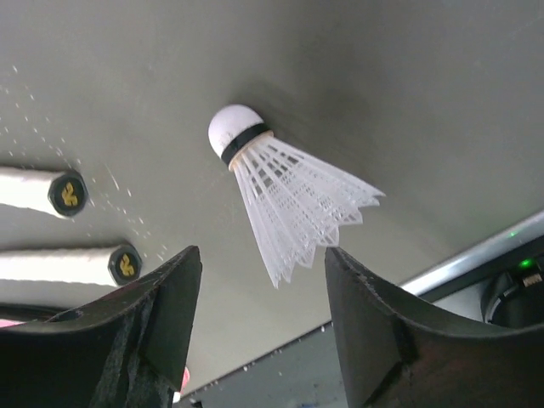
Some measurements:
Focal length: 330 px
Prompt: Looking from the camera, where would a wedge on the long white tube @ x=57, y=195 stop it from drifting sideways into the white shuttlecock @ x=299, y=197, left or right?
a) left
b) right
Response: b) right

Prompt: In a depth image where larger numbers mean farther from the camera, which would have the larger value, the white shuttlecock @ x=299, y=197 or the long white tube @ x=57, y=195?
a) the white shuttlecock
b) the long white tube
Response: b) the long white tube

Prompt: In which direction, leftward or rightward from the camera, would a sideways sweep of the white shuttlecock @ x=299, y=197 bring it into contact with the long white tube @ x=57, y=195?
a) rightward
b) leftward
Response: b) leftward

